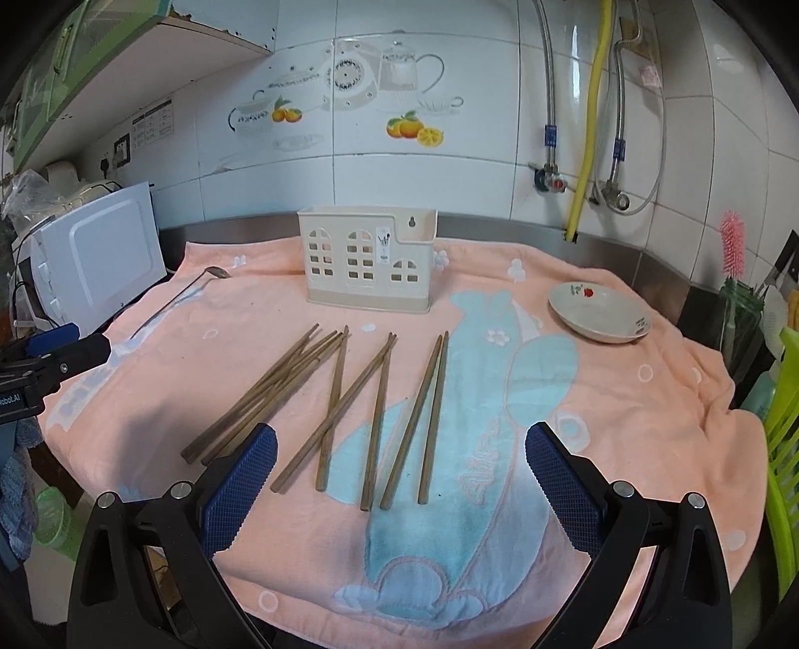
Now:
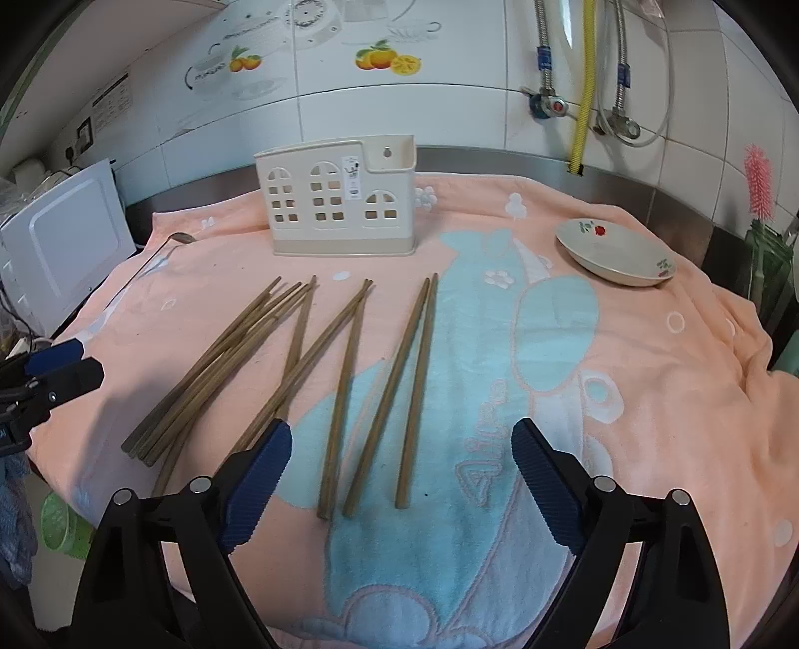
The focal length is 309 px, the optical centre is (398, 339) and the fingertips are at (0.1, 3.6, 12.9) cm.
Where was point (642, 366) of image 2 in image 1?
[609, 409]
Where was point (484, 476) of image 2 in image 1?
[480, 484]
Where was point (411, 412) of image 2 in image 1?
[429, 437]
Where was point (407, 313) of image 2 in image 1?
[424, 363]
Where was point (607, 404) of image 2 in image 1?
[577, 438]
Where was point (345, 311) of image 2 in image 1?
[376, 359]
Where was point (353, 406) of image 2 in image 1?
[384, 432]
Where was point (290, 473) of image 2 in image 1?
[337, 479]
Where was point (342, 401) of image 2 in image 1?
[377, 427]
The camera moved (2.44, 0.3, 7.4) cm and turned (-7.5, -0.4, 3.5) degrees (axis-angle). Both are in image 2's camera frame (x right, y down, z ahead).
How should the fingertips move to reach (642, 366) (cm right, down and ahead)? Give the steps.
In image 1: (609, 409)
Lens distortion: too large to triangulate
Depth by eye ≈ 20.3 cm
Right of the camera ≈ 21.1 cm
Down from the camera ≈ 2.3 cm
Offset = (right, down, depth) − fingertips = (21.1, 2.3, 20.3) − (0.1, 3.6, 12.9) = (21.0, -1.3, 7.4) cm
Is that point where the fingertips would close? no
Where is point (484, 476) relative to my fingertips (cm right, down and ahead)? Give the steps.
In image 1: (480, 484)
Lens distortion: too large to triangulate
Depth by eye ≈ 16.0 cm
Right of the camera ≈ 4.9 cm
Down from the camera ≈ 7.9 cm
Offset = (right, down, depth) − fingertips = (4.9, 7.9, 16.0) − (0.1, 3.6, 12.9) = (4.8, 4.3, 3.1) cm
Is that point where the fingertips would close? no
